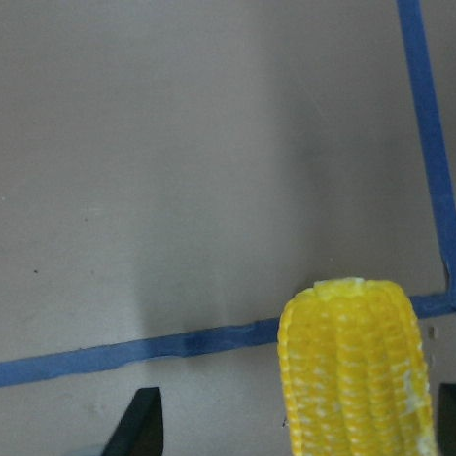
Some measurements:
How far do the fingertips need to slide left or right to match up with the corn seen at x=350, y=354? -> Right 1.7 centimetres
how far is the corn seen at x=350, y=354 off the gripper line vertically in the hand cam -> Up 1.9 centimetres
